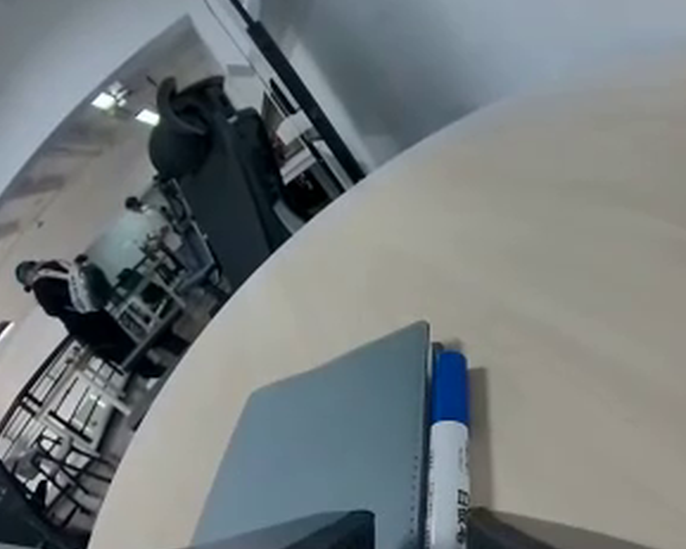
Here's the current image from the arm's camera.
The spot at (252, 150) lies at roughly 84 centimetres from the camera.
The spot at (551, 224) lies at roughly 22 centimetres from the camera.
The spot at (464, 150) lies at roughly 50 centimetres from the camera.
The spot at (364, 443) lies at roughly 14 centimetres from the camera.
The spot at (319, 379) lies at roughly 20 centimetres from the camera.
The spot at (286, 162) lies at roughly 286 centimetres from the camera.
